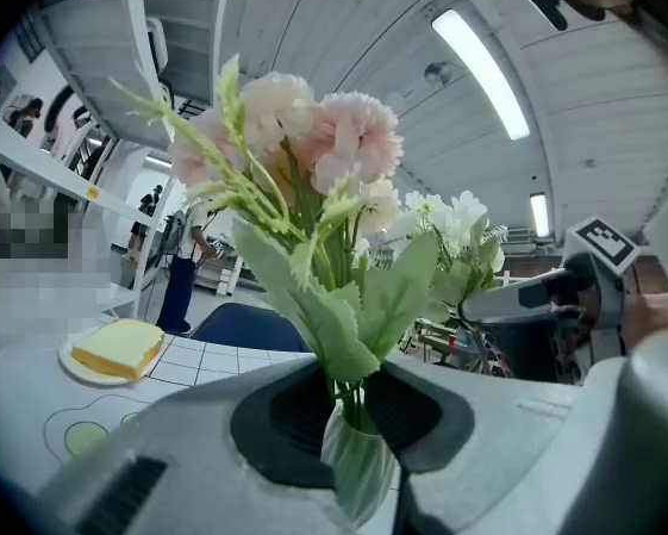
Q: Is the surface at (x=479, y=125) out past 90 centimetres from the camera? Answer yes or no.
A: yes
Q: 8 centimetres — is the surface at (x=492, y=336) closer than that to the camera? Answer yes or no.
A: no
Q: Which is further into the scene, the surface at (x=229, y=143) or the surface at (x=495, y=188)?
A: surface at (x=495, y=188)
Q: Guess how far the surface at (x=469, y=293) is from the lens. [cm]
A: 15
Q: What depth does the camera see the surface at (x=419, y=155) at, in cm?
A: 205
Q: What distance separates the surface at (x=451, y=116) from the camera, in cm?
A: 131
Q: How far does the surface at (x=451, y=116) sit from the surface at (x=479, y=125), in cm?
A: 32
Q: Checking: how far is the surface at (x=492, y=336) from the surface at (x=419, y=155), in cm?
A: 269
